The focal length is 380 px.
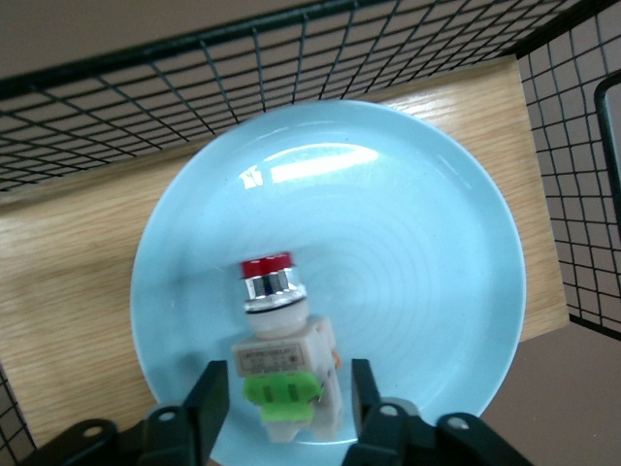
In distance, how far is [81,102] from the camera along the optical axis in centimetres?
19.8

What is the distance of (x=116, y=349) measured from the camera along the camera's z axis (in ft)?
0.62

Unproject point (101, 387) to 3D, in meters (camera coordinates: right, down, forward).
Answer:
(-0.107, 0.076, 0.189)

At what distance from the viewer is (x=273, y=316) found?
6.56 inches

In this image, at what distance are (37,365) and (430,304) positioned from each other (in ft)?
0.67

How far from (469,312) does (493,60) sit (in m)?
0.15

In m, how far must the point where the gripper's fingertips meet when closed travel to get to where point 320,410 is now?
0.02

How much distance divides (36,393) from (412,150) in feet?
0.74

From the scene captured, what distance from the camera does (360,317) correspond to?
201mm

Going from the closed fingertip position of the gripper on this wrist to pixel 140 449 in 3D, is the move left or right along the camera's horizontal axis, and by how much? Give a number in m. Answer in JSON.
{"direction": "left", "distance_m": 0.038}

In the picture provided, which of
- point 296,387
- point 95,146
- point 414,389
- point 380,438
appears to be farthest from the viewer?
point 414,389

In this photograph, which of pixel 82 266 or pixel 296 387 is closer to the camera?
pixel 296 387

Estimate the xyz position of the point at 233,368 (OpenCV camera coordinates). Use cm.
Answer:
(-4.0, 6.6, 18.9)

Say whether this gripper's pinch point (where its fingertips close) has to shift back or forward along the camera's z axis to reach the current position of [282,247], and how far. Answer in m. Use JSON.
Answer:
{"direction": "forward", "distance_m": 0.027}

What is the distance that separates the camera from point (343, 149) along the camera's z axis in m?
0.19

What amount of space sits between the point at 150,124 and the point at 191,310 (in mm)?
95

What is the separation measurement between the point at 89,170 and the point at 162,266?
0.06m

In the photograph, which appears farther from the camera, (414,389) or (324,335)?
(414,389)

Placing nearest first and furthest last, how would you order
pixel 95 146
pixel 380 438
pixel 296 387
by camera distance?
pixel 380 438, pixel 296 387, pixel 95 146

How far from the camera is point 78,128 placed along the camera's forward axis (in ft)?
0.53

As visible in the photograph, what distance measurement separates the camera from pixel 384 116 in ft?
0.59

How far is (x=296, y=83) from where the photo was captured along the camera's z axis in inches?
7.20

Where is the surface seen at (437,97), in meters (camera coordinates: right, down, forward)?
(0.071, -0.080, 0.214)

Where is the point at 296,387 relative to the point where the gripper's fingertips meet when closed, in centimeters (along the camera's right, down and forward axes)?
(0.3, 0.1, -0.6)

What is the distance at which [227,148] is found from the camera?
170 mm

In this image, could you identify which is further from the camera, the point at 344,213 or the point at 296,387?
the point at 344,213

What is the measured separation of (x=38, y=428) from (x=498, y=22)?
0.992ft
